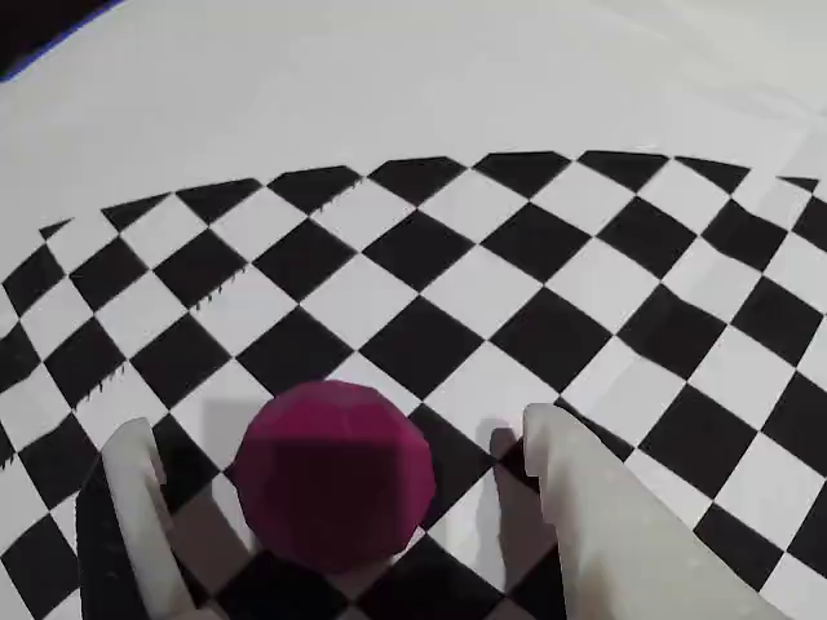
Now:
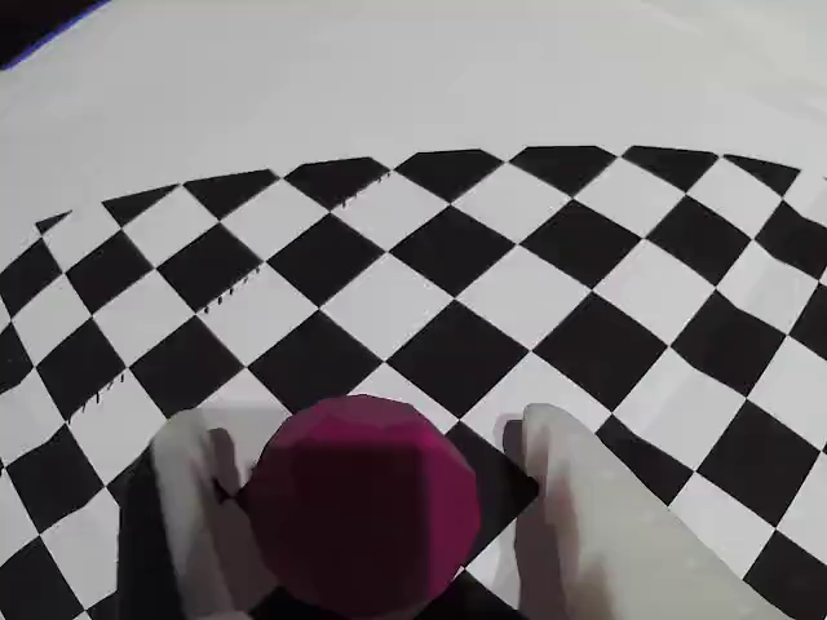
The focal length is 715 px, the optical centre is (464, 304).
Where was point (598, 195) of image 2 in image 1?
[553, 197]
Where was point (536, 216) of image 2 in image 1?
[495, 218]
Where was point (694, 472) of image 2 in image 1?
[635, 448]
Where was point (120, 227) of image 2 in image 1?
[118, 233]
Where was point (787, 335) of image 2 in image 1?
[728, 324]
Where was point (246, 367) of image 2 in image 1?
[234, 357]
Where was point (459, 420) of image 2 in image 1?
[421, 402]
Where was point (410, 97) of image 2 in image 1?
[382, 108]
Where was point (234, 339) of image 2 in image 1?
[223, 332]
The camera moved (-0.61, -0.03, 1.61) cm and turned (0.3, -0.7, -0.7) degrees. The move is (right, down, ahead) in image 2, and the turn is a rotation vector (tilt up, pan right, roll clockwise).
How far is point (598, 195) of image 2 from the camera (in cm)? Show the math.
In image 1: (553, 197)
Lens distortion: small
Corrected for the turn = (553, 197) rotated by (-0.3, 0.7, 0.7) degrees = (563, 202)
Shift in x = 563 − 598 = -35 px
Pixels from centre = 563 − 464 = 99 px
Depth = (focal length × move right − pixels from centre × move ahead) ÷ shift = (715 × (-0.61) − 99 × 1.61) ÷ (-35) = (-436.15 − 159.39) ÷ (-35) = -595.54 ÷ (-35) = 17.0 cm
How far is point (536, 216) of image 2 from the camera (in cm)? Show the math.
In image 1: (495, 218)
Lens distortion: small
Corrected for the turn = (495, 218) rotated by (-0.3, 0.7, 0.7) degrees = (505, 222)
Shift in x = 505 − 536 = -31 px
Pixels from centre = 505 − 464 = 41 px
Depth = (focal length × move right − pixels from centre × move ahead) ÷ shift = (715 × (-0.61) − 41 × 1.61) ÷ (-31) = (-436.15 − 66.01) ÷ (-31) = -502.16 ÷ (-31) = 16.2 cm
